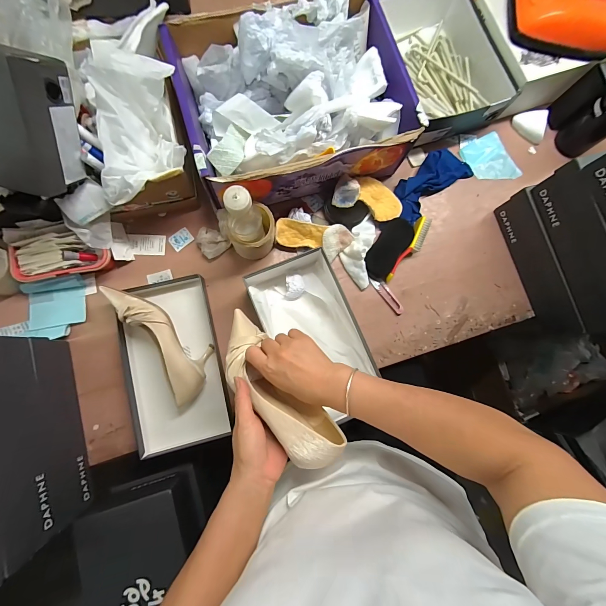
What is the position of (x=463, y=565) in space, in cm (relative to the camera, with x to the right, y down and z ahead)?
(11.3, 18.4, 20.7)

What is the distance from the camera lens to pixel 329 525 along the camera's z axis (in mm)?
279

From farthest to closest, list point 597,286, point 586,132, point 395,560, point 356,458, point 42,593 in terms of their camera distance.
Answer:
point 42,593 > point 586,132 > point 597,286 > point 356,458 > point 395,560

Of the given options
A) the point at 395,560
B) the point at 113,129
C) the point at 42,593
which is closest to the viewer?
the point at 395,560

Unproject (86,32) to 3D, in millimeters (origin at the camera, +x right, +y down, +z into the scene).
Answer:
(-383, -479, 524)

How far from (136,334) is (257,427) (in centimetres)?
36.0

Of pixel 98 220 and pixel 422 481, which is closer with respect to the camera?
pixel 422 481

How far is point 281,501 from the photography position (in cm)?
36.7

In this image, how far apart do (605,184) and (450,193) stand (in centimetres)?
25.9

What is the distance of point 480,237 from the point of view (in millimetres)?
647

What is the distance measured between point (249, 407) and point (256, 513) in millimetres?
112

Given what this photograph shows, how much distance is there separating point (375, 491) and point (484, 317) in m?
0.444

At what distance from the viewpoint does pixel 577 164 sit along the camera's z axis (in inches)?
18.90

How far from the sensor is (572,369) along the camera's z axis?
95.4cm

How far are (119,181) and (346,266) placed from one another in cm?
42.7

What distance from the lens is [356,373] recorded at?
36.1cm

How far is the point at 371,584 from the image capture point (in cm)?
20.6

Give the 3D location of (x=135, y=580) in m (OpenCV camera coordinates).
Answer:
(-0.263, 0.435, 0.463)

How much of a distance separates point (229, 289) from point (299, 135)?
1.033 ft

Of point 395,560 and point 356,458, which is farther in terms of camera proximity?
point 356,458

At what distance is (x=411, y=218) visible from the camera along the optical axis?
2.098 feet

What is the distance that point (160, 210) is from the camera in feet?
1.994
